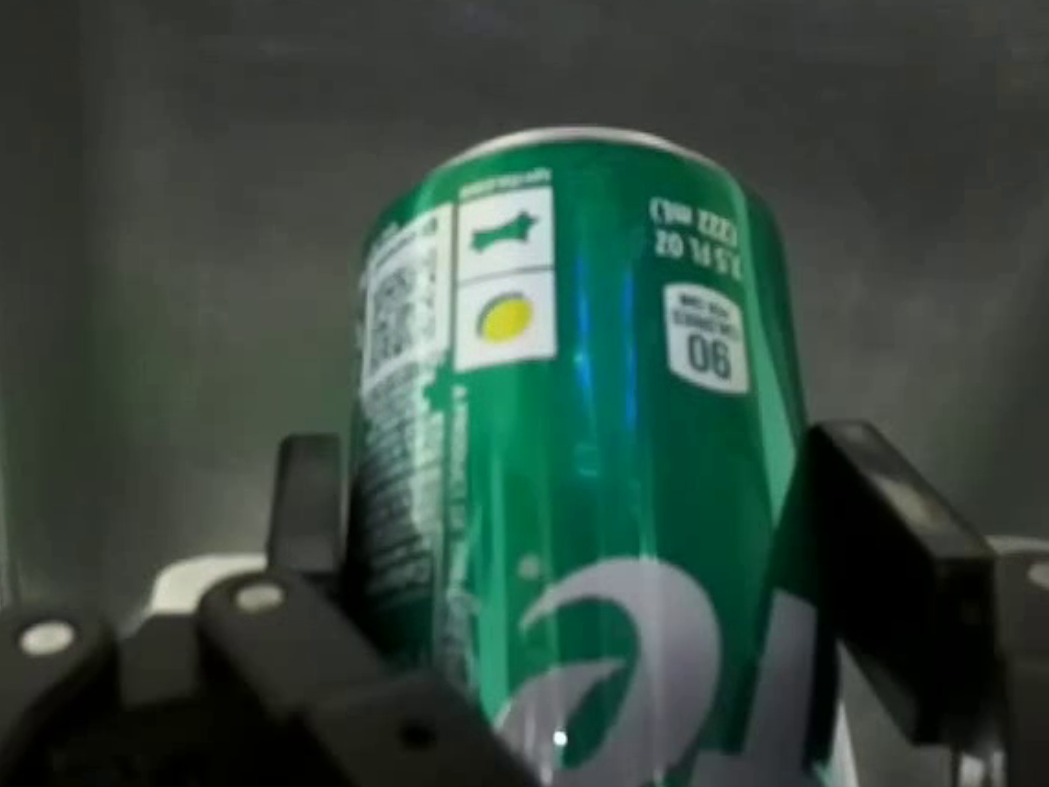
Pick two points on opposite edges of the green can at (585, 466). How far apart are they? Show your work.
True size ≈ 5.0 cm
Endpoints: (349, 478), (800, 456)
Size in the image = √((800 - 349)² + (478 - 456)²) = 452 px
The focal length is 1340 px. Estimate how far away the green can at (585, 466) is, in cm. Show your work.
Distance = focal length × true size / size in the image = 1340 × 5.0 / 452 = 14.8 cm
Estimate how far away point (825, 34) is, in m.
0.437
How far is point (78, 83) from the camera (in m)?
0.441
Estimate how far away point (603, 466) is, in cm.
13.9
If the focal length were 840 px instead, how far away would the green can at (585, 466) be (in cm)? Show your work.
Distance = focal length × true size / size in the image = 840 × 5.0 / 452 = 9.3 cm
